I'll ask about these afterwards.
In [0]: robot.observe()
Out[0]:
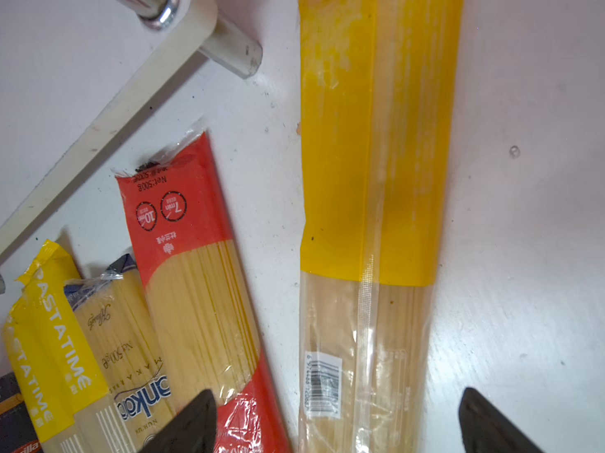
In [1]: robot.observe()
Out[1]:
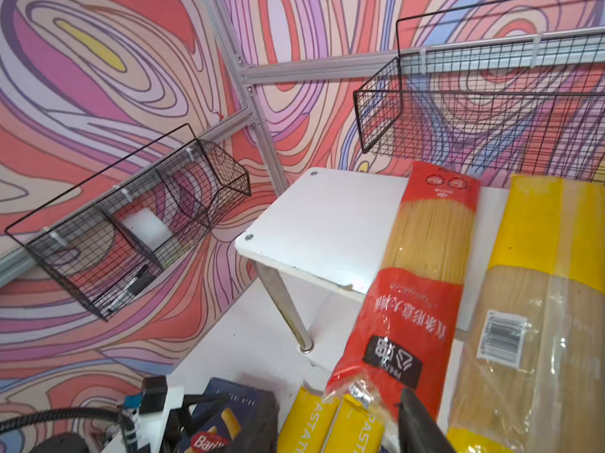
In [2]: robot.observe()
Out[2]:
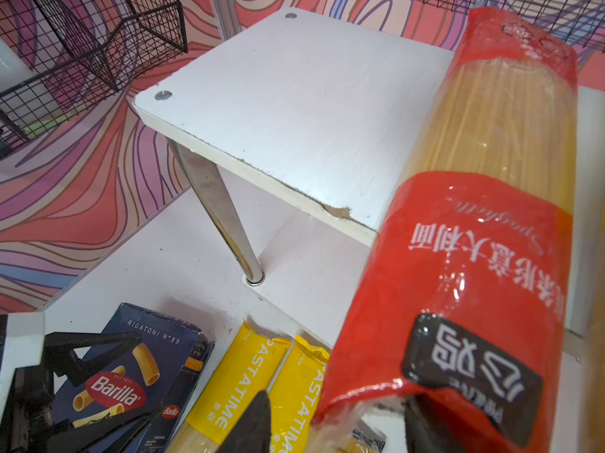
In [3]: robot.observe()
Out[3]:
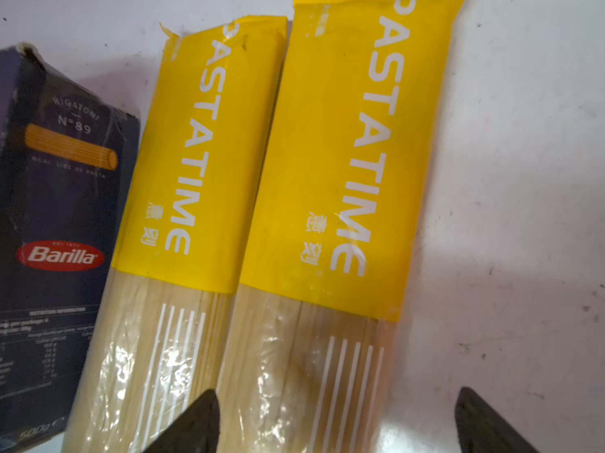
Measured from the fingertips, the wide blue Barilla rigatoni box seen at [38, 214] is eighteen centimetres away.
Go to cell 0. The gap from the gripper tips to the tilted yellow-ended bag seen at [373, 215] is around nine centimetres.
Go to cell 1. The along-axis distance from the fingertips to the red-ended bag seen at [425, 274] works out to fourteen centimetres.
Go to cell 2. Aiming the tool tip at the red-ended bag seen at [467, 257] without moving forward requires five centimetres to the right and four centimetres up.
